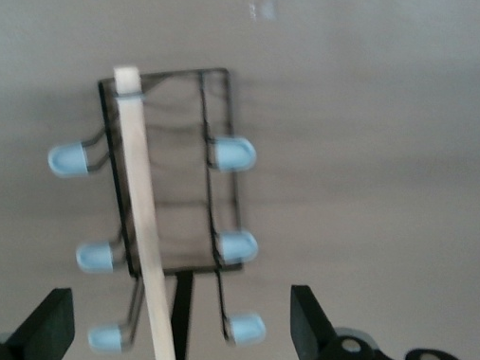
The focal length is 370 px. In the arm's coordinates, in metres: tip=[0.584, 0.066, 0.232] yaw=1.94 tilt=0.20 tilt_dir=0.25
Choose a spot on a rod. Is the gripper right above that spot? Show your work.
Rod: at (144, 226)
Spot straight below the gripper: (202, 150)
Offset right in the image: about -0.028 m
Offset up in the image: about 0.005 m (as if seen from straight overhead; perspective puts the point's pixel below the landing spot)
Image right, in the arm's axes = (cos(yaw), sin(yaw)) = (cos(1.94), sin(1.94)) = (-0.361, 0.933)
Image up, in the arm's axes = (-sin(yaw), cos(yaw)) = (-0.933, -0.361)
Move = offset right * image right + offset up * image up = -0.028 * (-0.361, 0.933) + 0.005 * (-0.933, -0.361) = (0.005, -0.028) m
New position = tip + move = (0.584, 0.066) + (0.005, -0.028) = (0.589, 0.038) m
Distance to move = sqrt(0.005^2 + (-0.028)^2) = 0.028 m
Lined up (within 0.02 m)? 0.028 >= 0.02, so no
